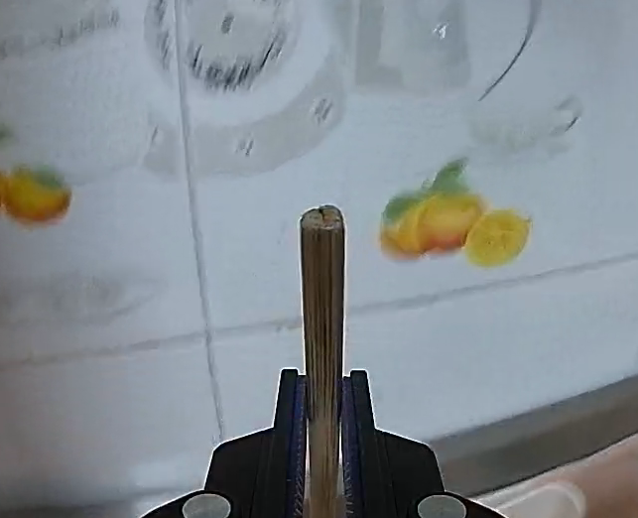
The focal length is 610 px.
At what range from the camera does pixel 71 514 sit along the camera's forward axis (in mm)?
339

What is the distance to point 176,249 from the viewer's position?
30.5cm

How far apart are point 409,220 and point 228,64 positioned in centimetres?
13.0

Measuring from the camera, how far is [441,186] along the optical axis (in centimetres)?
33.3

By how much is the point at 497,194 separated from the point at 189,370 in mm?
203

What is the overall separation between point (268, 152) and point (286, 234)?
45 mm

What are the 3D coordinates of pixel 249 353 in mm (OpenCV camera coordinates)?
(-39, 53, 340)

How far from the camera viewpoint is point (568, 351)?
1.357 feet

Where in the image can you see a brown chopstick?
(321,307)

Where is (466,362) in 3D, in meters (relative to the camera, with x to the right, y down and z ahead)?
(0.096, 0.068, 0.388)

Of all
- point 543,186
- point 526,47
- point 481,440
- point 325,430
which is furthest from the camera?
point 481,440

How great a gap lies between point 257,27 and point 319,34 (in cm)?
3.1

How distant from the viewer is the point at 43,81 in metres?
0.25

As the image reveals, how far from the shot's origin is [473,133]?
326 mm

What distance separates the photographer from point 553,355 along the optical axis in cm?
41.1

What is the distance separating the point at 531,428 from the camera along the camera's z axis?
410 mm

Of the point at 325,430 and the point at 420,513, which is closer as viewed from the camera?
the point at 420,513
